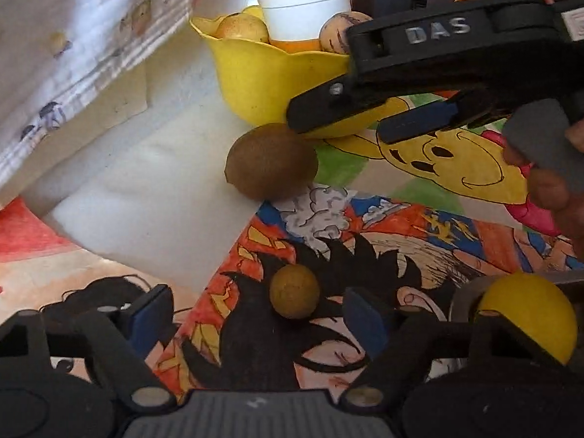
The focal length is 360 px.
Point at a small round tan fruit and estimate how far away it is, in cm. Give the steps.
Pixel: (294, 290)
Edges: (294, 264), (294, 319)
Size in pixels = 319 − 264 = 55 px
Real size ≈ 2.8 cm
Depth = focal length × real size / size in pixels = 360 × 2.8 / 55 = 18.3 cm
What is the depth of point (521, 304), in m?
0.131
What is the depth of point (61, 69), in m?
0.200
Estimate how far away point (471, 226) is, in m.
0.230
